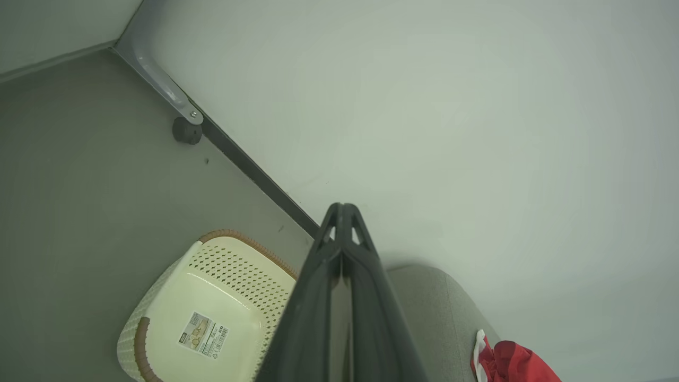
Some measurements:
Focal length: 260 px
Prompt: camera to the paper label at pixel (205, 333) distance pls
Response: 48.0 centimetres

Prompt: camera to point (320, 199) distance pls
Response: 73.6 centimetres

Prompt: camera to point (507, 137) distance pls
Response: 54.9 centimetres

Prompt: camera to point (232, 71) distance pls
Response: 54.1 centimetres

Prompt: camera to point (566, 303) distance pls
Response: 86.2 centimetres

